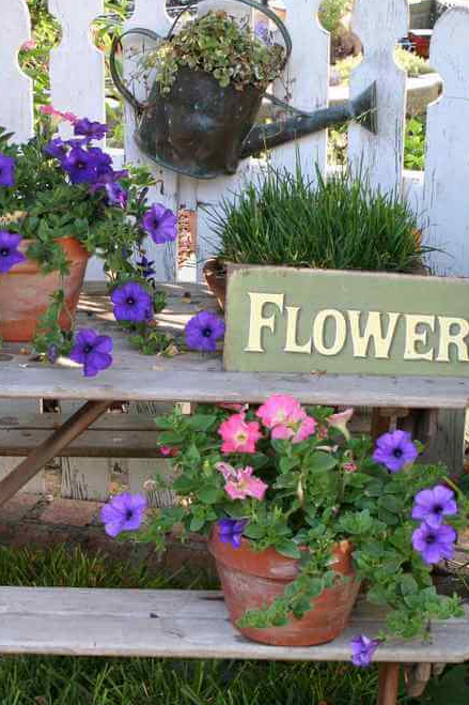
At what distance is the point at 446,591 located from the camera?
3263 millimetres

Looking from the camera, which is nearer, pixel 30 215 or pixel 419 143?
pixel 30 215

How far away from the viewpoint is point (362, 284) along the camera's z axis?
99.4 inches

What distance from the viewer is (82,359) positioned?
7.78ft

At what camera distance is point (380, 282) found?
253cm

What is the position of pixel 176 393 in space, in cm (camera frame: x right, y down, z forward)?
(-11, 8, 237)

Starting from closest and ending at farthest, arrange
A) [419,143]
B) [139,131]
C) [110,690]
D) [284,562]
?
[284,562]
[110,690]
[139,131]
[419,143]

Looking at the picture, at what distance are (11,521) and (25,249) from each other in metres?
1.36

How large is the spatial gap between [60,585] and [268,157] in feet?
3.88

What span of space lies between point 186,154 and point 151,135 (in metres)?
0.11

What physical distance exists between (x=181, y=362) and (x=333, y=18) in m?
5.30

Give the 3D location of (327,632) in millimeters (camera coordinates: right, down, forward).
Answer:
(172, 519, 2369)

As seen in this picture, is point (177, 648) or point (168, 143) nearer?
point (177, 648)

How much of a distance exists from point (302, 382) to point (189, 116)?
2.86 feet

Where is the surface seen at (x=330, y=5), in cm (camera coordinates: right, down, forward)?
(54, -195, 733)

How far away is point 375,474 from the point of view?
2.41m

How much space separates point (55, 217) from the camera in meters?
2.47

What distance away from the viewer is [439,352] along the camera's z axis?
258 cm

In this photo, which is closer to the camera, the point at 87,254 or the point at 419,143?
the point at 87,254

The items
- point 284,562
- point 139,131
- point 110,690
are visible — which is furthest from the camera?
point 139,131

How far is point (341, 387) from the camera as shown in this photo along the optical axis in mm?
2475

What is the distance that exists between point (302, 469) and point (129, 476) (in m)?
1.46

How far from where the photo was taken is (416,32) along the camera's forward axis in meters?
7.68
